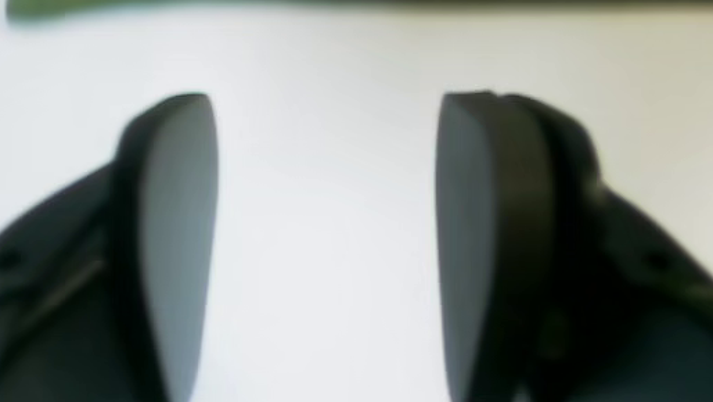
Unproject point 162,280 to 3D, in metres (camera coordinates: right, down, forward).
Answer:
(-0.024, 0.010, 0.094)

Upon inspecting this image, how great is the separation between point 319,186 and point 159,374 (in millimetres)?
113

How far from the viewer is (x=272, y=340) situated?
0.192m

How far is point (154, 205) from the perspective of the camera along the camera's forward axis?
0.093 metres

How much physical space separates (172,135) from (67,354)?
1.23 inches

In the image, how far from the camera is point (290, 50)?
0.217 metres

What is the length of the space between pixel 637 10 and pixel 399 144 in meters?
0.076

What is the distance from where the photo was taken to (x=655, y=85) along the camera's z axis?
20.1 centimetres

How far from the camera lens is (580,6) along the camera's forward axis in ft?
0.687

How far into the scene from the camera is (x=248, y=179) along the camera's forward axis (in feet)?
0.677

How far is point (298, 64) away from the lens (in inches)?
8.47

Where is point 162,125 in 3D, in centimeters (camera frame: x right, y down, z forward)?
(-2.5, -1.0, 9.6)

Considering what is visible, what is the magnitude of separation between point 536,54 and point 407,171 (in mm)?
48

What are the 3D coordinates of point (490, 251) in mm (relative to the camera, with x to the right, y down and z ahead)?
(15, 6, 85)

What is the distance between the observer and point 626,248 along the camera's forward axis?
8.3 cm

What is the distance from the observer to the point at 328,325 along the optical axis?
0.192 meters
